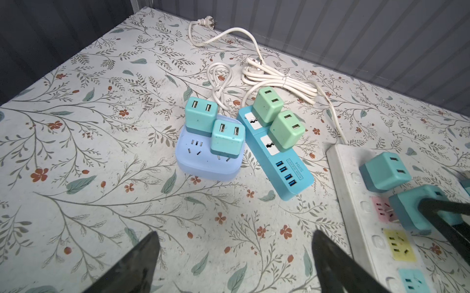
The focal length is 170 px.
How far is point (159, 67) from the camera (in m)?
0.351
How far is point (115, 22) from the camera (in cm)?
43.9
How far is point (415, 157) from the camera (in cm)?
35.0
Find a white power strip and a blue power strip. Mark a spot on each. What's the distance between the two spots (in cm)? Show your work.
White power strip: at (368, 217), depth ≈ 23.1 cm
Blue power strip: at (287, 173), depth ≈ 24.2 cm
Difference across the image ≈ 12.2 cm
Depth difference = 24.2 − 23.1 = 1.1 cm
Total distance = √(difference across the image² + depth difference²) = √(12.2² + 1.1²) = 12.2 cm
